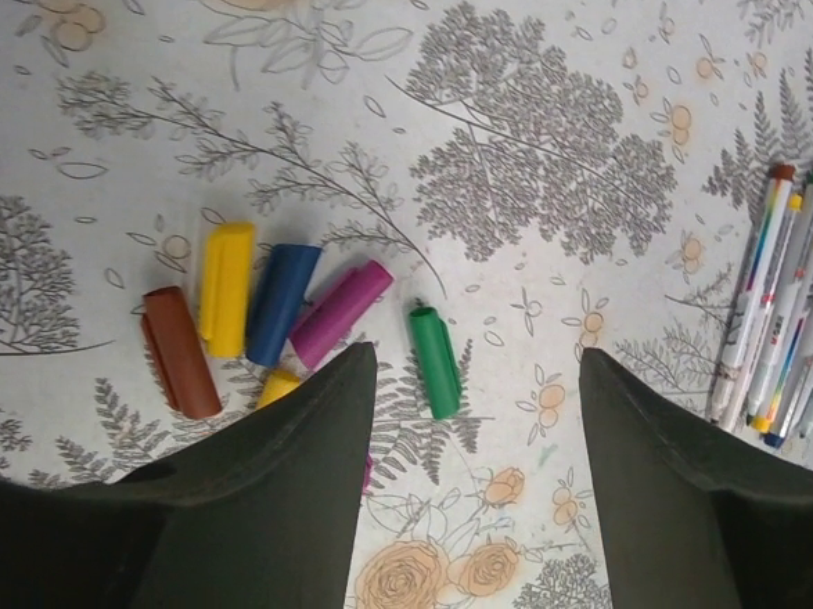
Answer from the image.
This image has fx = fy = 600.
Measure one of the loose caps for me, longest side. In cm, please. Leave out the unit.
4.1
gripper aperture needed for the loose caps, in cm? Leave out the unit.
1.5
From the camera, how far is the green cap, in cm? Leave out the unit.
21.7
